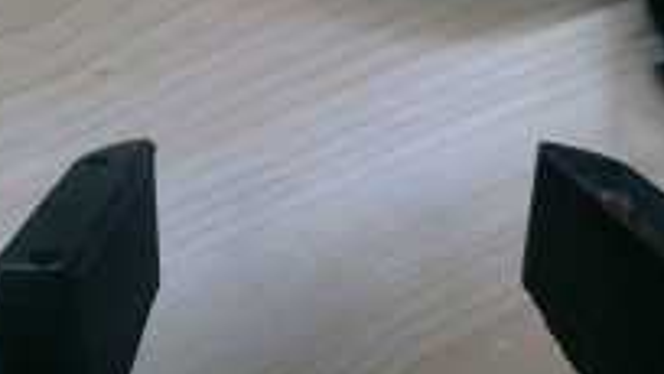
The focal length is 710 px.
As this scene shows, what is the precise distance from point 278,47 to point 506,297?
8.1cm

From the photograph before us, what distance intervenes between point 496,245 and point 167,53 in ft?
0.298

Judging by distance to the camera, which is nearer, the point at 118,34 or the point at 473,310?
the point at 473,310

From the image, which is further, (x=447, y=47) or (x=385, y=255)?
(x=447, y=47)

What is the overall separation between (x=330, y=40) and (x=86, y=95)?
62mm

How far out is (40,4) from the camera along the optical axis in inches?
6.99

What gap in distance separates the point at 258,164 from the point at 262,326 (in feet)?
0.123

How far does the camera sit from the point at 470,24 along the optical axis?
0.604 ft

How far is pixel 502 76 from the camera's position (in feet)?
0.582

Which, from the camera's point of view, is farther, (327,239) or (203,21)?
(203,21)

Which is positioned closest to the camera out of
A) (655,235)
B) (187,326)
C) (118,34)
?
(655,235)

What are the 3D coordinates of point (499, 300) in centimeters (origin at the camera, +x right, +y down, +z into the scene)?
(3.5, 2.4, 15.2)

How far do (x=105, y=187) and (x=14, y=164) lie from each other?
3.46 inches

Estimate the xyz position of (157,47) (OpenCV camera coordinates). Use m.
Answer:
(-0.044, -0.035, 0.174)

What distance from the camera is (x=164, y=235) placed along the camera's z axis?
152 millimetres

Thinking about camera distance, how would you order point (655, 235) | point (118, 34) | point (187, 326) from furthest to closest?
point (118, 34) → point (187, 326) → point (655, 235)

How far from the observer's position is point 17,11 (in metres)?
0.176

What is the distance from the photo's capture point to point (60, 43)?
17.3 cm

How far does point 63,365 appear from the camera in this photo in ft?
0.225

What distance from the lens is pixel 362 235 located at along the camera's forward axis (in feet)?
0.511

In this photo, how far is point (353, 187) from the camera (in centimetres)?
16.1

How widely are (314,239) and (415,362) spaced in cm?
3.3

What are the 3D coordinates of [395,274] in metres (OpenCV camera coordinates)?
(0.013, 0.019, 0.153)
